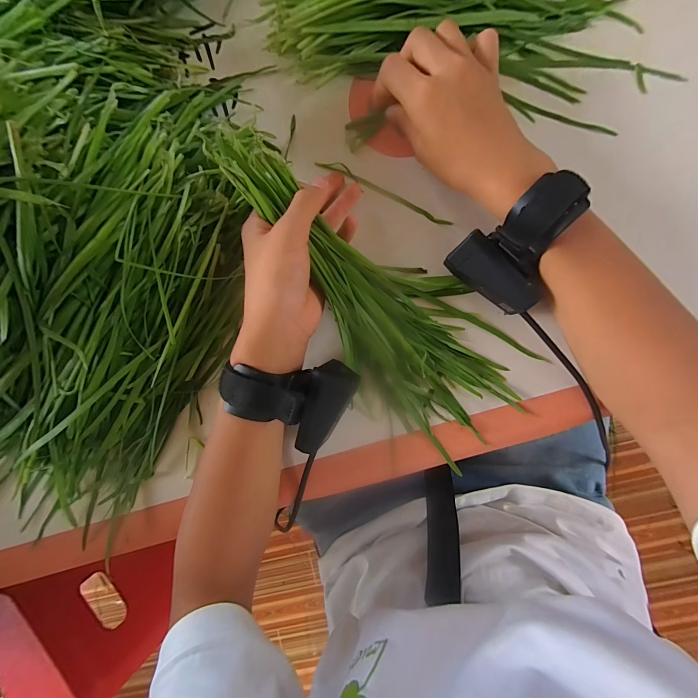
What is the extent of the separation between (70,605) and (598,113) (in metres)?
1.066

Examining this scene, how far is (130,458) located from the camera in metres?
0.287

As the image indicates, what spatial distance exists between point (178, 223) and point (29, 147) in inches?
3.44

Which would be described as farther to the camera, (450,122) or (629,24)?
(629,24)

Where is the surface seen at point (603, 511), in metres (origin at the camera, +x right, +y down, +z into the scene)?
(0.279, 0.178, 0.357)

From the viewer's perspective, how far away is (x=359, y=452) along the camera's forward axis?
280 millimetres

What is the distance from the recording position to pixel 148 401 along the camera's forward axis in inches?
11.04

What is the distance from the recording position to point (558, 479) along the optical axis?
1.230ft

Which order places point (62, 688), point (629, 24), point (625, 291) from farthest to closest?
point (62, 688) > point (629, 24) > point (625, 291)

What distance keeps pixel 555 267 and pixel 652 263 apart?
0.343ft

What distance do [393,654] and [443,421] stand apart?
160mm

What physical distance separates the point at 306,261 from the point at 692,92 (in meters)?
0.339

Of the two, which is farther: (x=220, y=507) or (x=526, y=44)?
(x=526, y=44)

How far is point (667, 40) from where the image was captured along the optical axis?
0.861 ft

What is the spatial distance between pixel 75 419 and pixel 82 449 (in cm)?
3.7

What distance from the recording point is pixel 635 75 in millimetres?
265

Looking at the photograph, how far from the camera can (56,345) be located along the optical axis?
25.0cm

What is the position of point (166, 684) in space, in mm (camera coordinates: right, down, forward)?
(-108, 198, 192)

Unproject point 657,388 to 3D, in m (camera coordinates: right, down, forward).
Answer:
(0.193, 0.025, 0.205)

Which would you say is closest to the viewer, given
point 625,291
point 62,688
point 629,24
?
point 625,291

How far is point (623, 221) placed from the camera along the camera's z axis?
0.263 m

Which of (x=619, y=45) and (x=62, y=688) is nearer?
(x=619, y=45)

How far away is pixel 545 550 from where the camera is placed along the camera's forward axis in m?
0.301
